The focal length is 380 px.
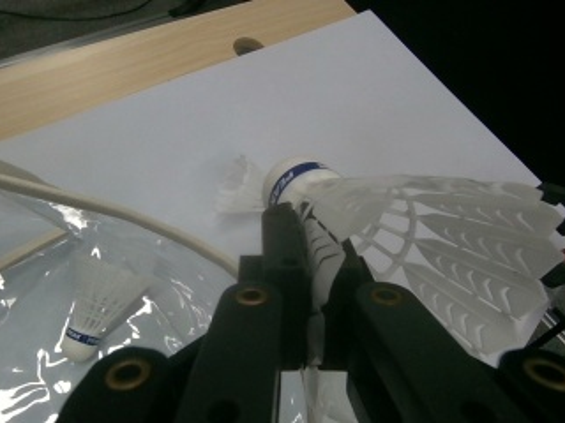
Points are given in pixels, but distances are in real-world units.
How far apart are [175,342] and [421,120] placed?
458mm

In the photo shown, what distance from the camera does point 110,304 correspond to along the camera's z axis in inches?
12.06

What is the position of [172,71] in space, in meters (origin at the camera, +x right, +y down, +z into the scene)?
(-0.141, -0.178, 0.479)

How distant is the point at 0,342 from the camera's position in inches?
11.18

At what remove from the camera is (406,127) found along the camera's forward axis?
0.555 m

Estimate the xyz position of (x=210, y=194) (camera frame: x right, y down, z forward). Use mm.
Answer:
(-76, -18, 401)

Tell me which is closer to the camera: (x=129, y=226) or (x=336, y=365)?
(x=336, y=365)

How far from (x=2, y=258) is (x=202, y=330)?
0.178 m

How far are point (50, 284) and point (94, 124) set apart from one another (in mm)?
171

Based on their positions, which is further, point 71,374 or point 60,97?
point 60,97

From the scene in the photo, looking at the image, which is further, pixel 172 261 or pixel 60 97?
pixel 60 97

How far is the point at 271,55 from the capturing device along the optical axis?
1.713 ft

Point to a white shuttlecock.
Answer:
(431, 238)

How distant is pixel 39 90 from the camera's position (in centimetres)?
40.0

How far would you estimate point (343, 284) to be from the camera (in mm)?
80

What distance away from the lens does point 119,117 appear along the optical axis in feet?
1.311

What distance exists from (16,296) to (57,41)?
1173 mm

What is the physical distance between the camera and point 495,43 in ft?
2.427
